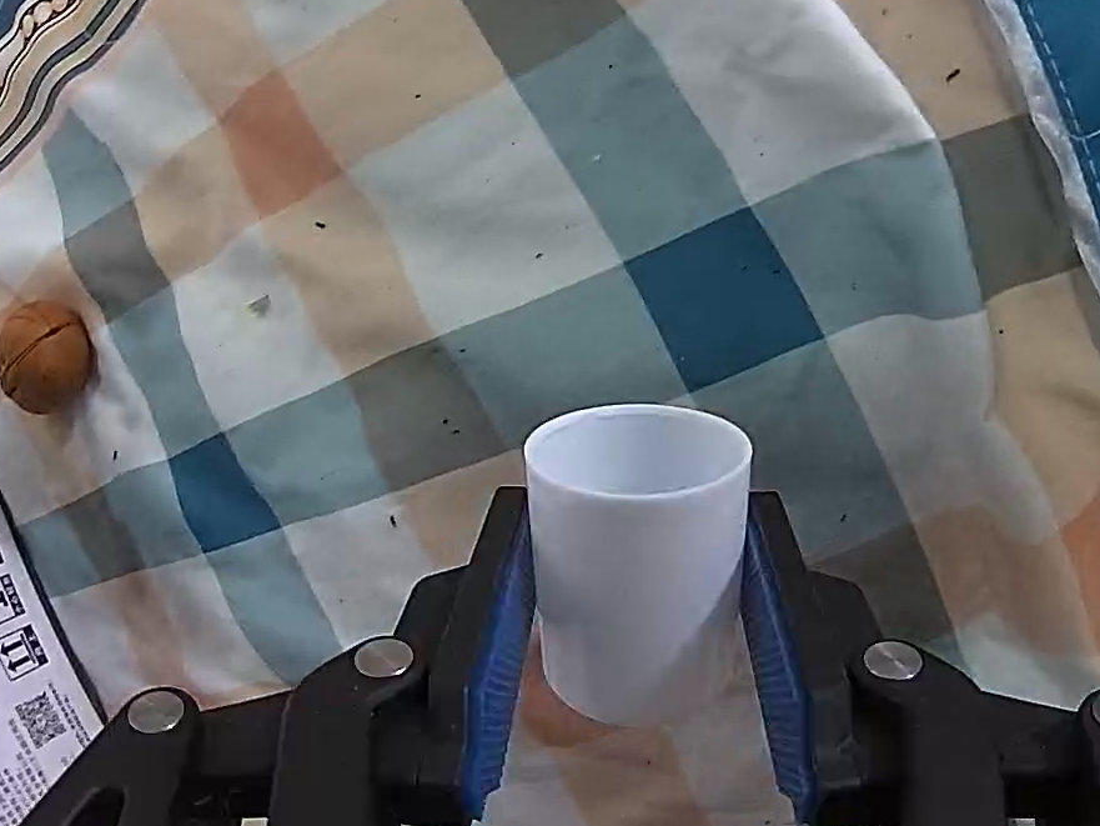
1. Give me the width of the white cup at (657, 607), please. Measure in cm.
2.9
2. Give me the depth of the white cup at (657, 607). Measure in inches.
3.9
